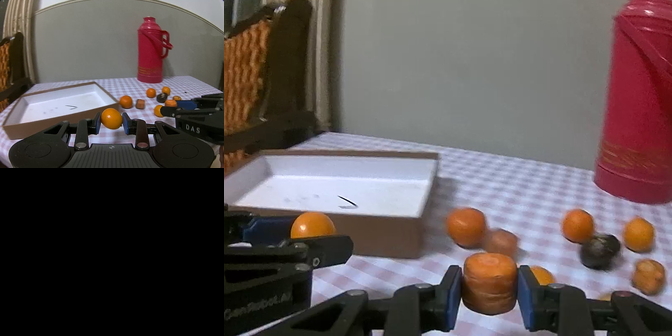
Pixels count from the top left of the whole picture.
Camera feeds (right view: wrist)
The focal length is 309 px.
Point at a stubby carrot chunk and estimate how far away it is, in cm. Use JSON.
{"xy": [489, 282], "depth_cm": 12.6}
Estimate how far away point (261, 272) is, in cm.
9.1
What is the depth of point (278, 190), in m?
0.394
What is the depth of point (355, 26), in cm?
66.5
